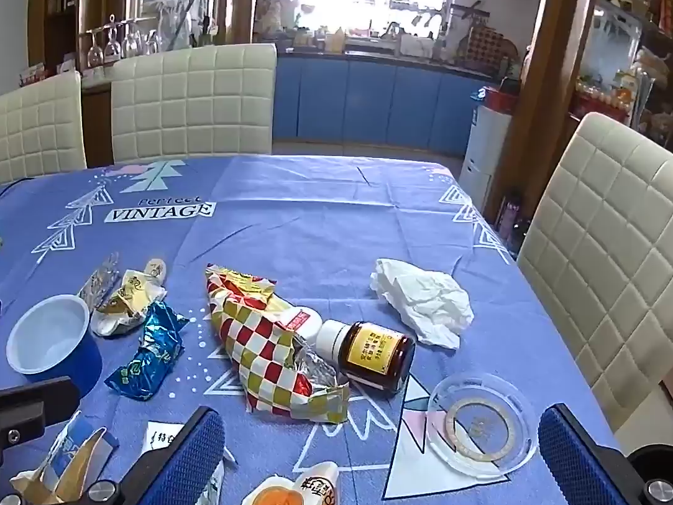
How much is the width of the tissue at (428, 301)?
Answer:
Looks like 5.8 cm.
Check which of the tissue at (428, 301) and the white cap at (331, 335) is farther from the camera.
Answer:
It's the tissue.
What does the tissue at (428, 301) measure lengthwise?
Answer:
Somewhere around 9.2 cm.
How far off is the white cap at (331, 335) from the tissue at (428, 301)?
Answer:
Straight line: 9.9 cm.
